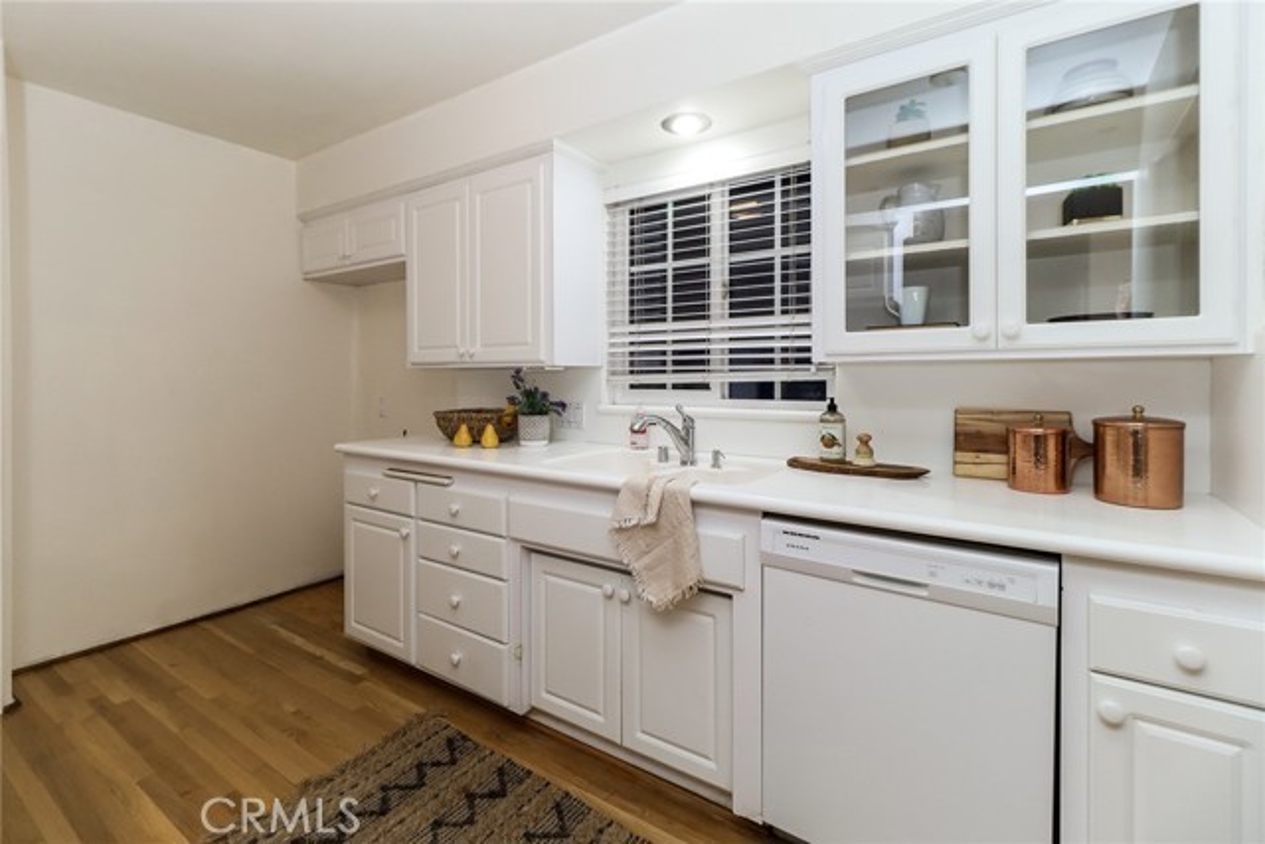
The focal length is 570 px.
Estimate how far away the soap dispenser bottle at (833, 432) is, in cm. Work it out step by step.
Endpoints: (831, 397), (832, 460)
True size ~ 20.8 cm
Size in the image = sqrt((832 - 831)**2 + (460 - 397)**2) = 63 px
Distance = focal length * true size / size in the image = 570 * 20.8 / 63 = 188.2 cm
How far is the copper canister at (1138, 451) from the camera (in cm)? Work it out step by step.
Endpoints: (1138, 405), (1138, 508)
True size ~ 23.9 cm
Size in the image = 508 - 405 = 103 px
Distance = focal length * true size / size in the image = 570 * 23.9 / 103 = 132.3 cm
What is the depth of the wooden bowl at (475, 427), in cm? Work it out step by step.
Endpoints: (436, 425), (517, 425)
True size ~ 36.6 cm
Size in the image = 517 - 436 = 81 px
Distance = focal length * true size / size in the image = 570 * 36.6 / 81 = 257.6 cm
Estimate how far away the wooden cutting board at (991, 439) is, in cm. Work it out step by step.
Endpoints: (953, 425), (1074, 430)
True size ~ 35.8 cm
Size in the image = sqrt((1074 - 953)**2 + (430 - 425)**2) = 121 px
Distance = focal length * true size / size in the image = 570 * 35.8 / 121 = 168.6 cm
